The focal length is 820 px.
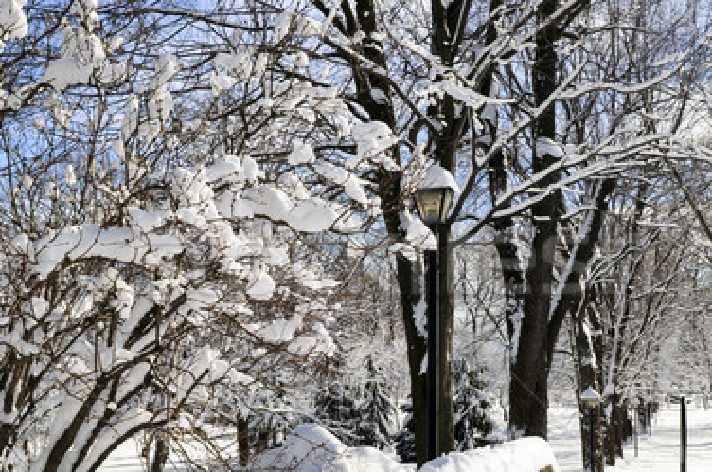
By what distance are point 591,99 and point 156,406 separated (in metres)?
9.63

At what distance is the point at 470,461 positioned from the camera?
291 inches

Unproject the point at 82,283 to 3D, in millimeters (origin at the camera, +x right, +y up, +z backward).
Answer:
(-1479, -258, -4491)

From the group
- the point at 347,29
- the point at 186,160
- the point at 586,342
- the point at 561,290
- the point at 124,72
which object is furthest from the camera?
the point at 586,342

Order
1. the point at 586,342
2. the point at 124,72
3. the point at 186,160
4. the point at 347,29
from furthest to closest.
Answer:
the point at 586,342 → the point at 347,29 → the point at 186,160 → the point at 124,72

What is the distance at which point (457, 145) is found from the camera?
8963 mm

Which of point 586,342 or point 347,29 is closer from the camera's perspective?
point 347,29

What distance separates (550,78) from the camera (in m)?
11.5

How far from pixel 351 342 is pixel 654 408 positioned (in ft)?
130

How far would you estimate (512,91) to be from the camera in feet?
42.7

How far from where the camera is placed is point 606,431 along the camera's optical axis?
26.0 meters

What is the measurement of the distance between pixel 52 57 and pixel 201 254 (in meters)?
1.74

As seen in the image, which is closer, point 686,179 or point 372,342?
point 686,179

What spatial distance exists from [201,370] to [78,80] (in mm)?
1943

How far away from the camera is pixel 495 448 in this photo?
26.4 ft

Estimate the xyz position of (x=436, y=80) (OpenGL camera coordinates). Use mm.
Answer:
(830, 1592, -8396)

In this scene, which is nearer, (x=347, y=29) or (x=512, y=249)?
(x=347, y=29)

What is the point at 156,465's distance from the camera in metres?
8.16

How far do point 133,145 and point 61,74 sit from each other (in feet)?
3.99

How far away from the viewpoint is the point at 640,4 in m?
13.2

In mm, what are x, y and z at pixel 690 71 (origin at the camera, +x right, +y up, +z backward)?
(4710, 2321, -11370)

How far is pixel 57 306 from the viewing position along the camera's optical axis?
4.45 metres

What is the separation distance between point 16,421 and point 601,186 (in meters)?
9.34
